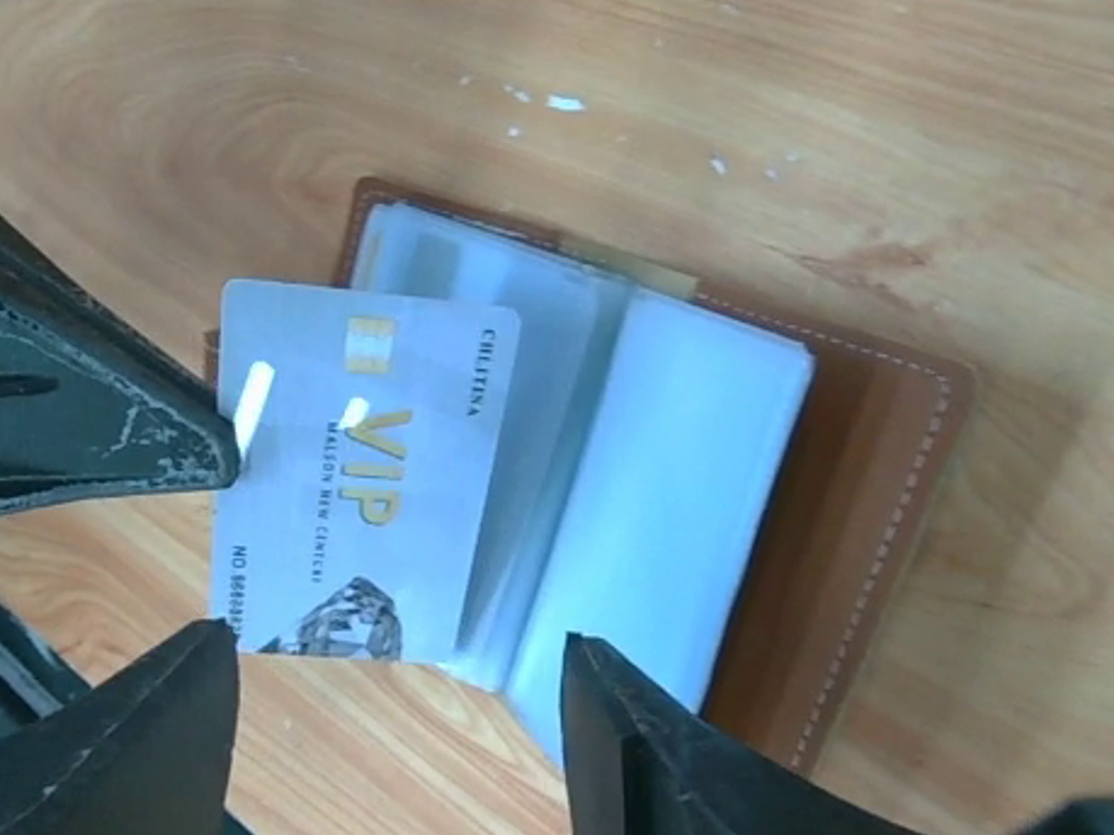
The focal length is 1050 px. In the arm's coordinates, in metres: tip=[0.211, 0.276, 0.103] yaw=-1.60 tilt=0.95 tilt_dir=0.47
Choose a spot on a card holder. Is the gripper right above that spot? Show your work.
Card holder: at (894, 394)
Where the gripper would land: (615, 585)
Gap right in the picture: about 0.049 m
Gap up in the picture: about 0.037 m
Picture right, in the arm's axes = (cos(yaw), sin(yaw)) = (cos(-1.60), sin(-1.60)) = (-0.029, -1.000)
Picture up, in the arm's axes = (-sin(yaw), cos(yaw)) = (1.000, -0.029)
Move = gap right * picture right + gap up * picture up = 0.049 * (-0.029, -1.000) + 0.037 * (1.000, -0.029) = (0.036, -0.050) m
Target = tip + move = (0.211, 0.276) + (0.036, -0.050) = (0.247, 0.226) m
Length of the move = sqrt(0.036^2 + (-0.050)^2) = 0.062 m
Lined up (within 0.02 m)? 0.062 >= 0.02, so no
